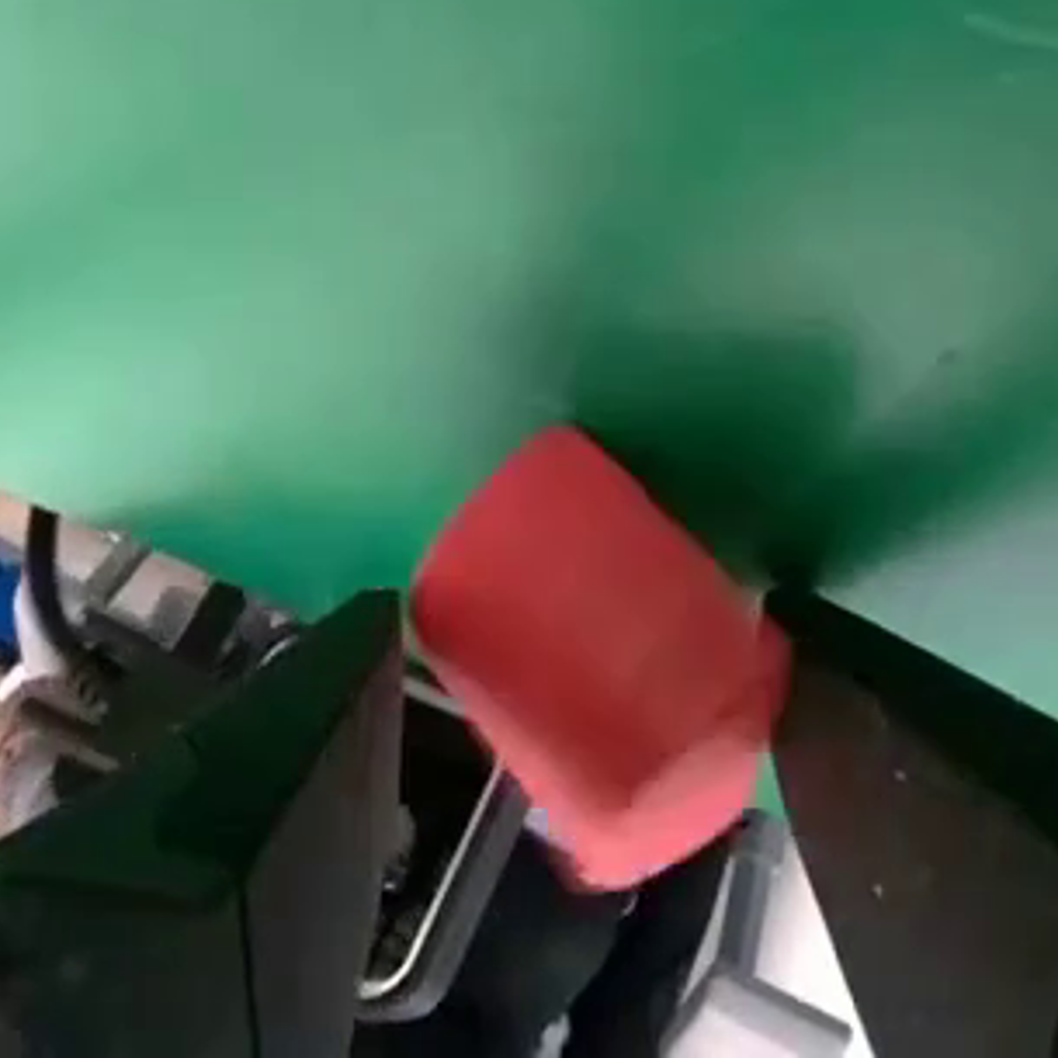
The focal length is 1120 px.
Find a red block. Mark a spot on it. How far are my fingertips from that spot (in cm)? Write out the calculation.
Where the fingertips would meet: at (577, 632), depth ≈ 10.9 cm
Red block: at (598, 653), depth ≈ 9.8 cm
Ahead = object depth − fingertip depth = 9.8 − 10.9 = -1.1 cm
Right of the fingertips ≈ 0.1 cm
Down from the fingertips ≈ 0.0 cm
Straight-line distance = √(ahead² + right² + down²) = √((-1.1)² + 0.1² + 0.0²) = 1.1 cm
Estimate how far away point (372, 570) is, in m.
0.170
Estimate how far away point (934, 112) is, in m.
0.070
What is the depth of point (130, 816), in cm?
6.2
